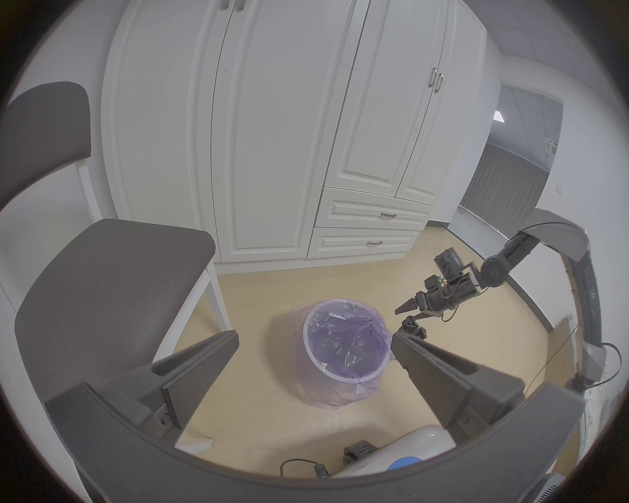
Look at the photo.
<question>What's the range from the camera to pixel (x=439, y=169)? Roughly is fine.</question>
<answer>0.76 meters</answer>
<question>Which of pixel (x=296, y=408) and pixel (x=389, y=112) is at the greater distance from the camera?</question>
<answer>pixel (x=389, y=112)</answer>
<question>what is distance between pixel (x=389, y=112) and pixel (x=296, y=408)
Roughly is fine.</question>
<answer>1.07 meters</answer>
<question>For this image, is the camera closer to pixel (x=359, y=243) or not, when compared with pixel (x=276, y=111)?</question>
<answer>no</answer>
